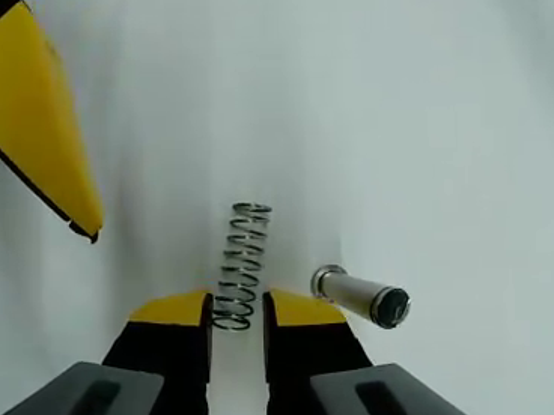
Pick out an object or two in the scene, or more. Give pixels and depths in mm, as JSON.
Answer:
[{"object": "silvery coil spring", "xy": [244, 253], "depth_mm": 132}, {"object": "short metal pin", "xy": [362, 295], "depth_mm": 91}]

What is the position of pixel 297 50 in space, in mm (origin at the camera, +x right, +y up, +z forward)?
(12, 79, 149)

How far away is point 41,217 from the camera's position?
4.77 inches

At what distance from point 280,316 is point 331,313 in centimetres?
1.6

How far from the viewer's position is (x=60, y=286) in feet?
0.391

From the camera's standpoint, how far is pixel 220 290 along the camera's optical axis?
0.130m

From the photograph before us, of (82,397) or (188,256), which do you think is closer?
(82,397)

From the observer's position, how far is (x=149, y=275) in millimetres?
127

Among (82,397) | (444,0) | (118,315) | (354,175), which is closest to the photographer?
(82,397)

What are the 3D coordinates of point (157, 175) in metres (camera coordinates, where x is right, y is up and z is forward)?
(-0.052, 0.013, 0.132)

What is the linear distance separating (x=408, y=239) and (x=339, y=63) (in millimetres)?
94

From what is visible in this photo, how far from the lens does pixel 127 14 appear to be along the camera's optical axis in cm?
13.8

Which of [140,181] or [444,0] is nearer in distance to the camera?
[140,181]

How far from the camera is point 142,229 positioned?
12.8 centimetres

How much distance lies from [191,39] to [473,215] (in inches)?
6.99

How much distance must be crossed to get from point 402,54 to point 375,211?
0.092m

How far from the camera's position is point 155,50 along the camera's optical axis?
13.8 centimetres

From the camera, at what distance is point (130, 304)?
0.124 m
